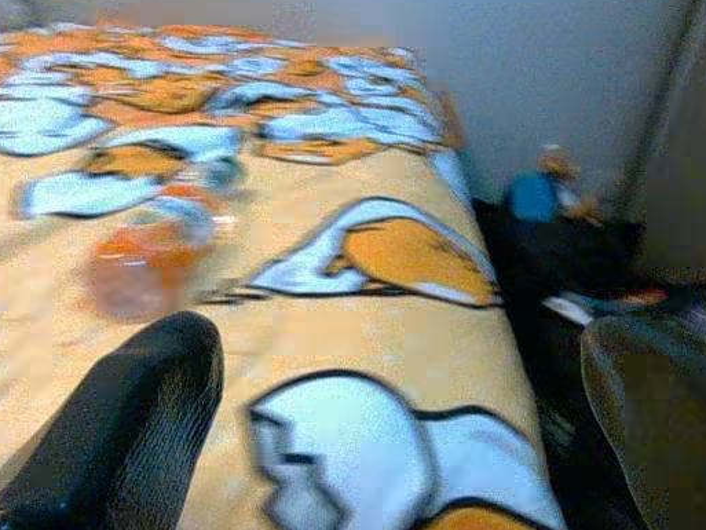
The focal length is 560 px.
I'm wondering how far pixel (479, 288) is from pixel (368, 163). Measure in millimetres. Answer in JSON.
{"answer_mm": 201}
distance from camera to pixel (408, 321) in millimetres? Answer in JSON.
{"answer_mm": 350}
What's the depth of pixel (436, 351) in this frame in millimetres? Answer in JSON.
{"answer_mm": 334}
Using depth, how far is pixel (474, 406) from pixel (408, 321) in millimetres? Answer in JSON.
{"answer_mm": 67}
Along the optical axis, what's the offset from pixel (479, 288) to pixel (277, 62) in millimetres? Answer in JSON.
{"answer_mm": 599}
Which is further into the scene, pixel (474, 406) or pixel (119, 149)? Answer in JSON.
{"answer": "pixel (119, 149)"}
